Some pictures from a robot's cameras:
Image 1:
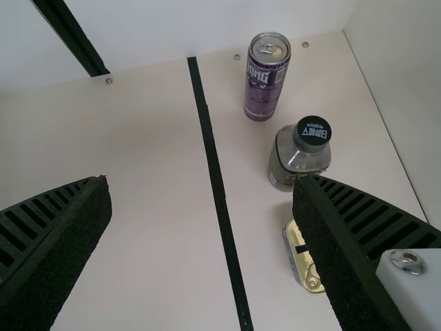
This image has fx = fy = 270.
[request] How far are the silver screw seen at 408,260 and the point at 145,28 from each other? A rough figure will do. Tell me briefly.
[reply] Straight line: 50 cm.
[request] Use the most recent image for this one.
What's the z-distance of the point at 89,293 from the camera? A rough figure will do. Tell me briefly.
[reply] 40 cm or so.
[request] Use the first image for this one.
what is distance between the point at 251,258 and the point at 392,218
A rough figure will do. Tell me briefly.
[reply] That's roughly 36 cm.
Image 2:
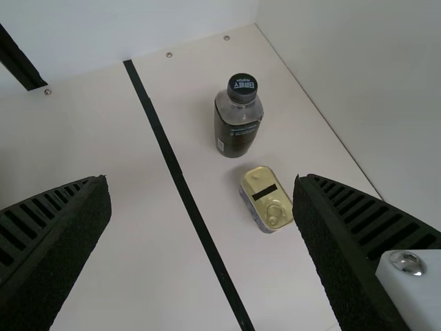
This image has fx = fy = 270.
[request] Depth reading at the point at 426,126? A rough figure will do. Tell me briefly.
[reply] Roughly 36 cm from the viewpoint.
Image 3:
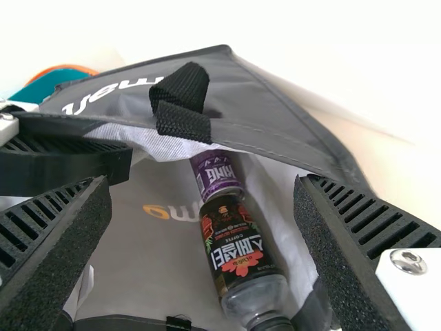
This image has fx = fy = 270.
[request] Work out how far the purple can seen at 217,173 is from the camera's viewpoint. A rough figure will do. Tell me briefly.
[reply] Looks like 34 cm.
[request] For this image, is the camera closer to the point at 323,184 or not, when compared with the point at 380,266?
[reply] No.
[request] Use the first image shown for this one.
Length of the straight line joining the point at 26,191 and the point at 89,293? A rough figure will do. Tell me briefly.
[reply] Somewhere around 21 cm.
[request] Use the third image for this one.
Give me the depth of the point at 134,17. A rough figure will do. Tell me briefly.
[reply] Its depth is about 57 cm.
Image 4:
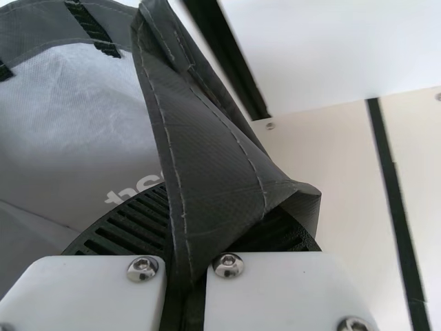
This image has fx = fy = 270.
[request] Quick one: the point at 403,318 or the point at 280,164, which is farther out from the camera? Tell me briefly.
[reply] Farther: the point at 280,164
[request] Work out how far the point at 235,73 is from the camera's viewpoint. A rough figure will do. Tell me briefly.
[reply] About 40 cm from the camera.
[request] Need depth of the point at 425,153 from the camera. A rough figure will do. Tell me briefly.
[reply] 37 cm.
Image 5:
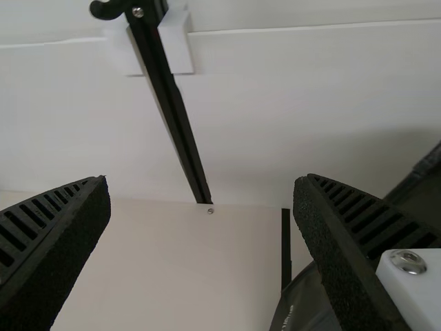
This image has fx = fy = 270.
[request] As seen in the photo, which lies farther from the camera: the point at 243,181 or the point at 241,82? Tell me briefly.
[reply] The point at 243,181 sits farther back.
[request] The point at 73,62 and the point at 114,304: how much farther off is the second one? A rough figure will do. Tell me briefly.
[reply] It's 16 cm deeper.
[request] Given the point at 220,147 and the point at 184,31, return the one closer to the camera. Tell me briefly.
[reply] The point at 184,31 sits closer.
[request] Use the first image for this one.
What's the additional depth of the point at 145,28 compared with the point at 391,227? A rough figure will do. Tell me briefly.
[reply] Depth difference is 38 cm.
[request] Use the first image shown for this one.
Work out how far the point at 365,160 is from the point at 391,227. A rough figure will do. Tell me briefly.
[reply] Around 43 cm.
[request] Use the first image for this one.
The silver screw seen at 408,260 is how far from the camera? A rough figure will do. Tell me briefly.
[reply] Looks like 6 cm.
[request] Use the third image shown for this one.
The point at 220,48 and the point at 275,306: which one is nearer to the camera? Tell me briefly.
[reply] The point at 275,306 is nearer the lens.
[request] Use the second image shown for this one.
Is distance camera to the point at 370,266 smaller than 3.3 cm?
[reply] No.
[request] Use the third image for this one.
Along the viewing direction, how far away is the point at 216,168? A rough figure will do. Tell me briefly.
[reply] About 34 cm.
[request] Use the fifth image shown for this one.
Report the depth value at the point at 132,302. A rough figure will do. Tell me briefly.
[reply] The camera is 52 cm from the point at 132,302.
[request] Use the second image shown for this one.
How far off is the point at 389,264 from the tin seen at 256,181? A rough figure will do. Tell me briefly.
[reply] Straight line: 37 cm.
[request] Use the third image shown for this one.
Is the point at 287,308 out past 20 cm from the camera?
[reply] Yes.
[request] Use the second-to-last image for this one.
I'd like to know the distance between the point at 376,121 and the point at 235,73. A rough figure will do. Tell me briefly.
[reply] The distance is about 23 cm.
